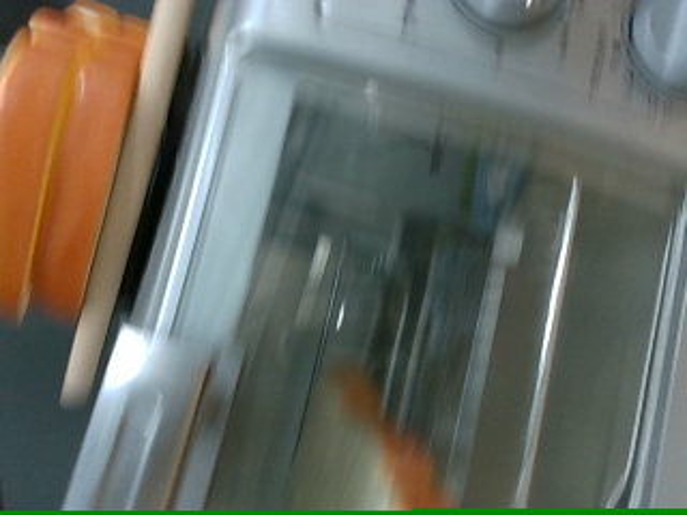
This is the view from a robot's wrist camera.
[INFO] the spot at pixel (638, 219) depth (from camera): 22.1 cm
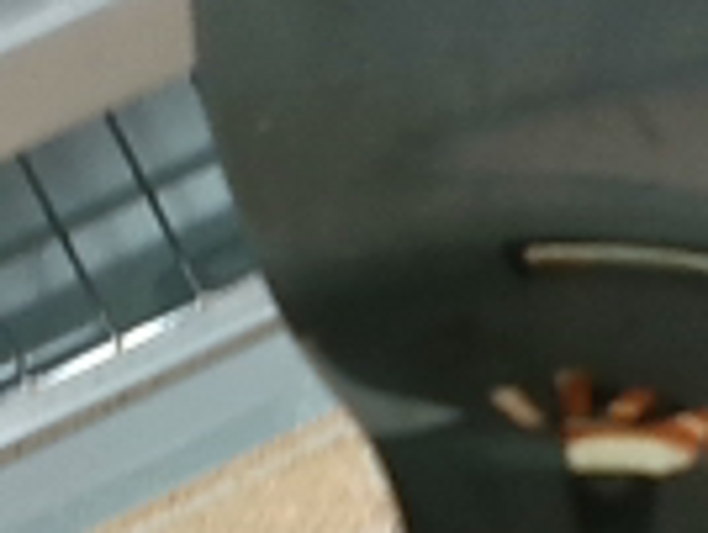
[INFO] the spot at pixel (140, 240) depth (from camera): 30.9 cm
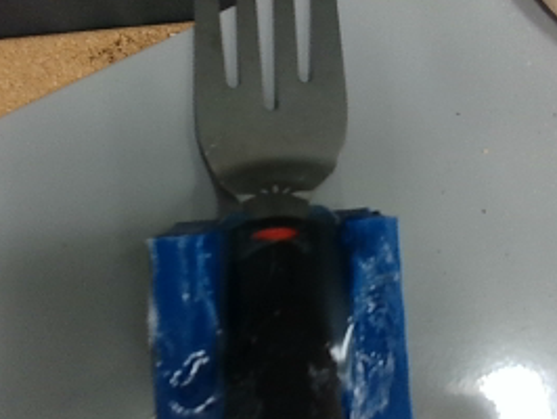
[INFO] the spot at pixel (229, 82) depth (from camera): 18.3 cm
